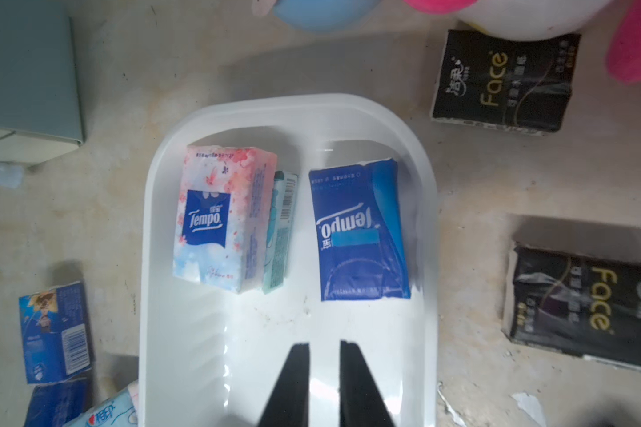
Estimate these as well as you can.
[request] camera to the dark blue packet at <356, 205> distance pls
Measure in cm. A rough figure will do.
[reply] 17
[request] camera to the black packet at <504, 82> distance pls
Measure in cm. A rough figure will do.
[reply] 16
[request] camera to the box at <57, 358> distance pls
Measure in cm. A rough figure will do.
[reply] 25
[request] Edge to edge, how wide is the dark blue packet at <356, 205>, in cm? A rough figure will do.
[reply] 5
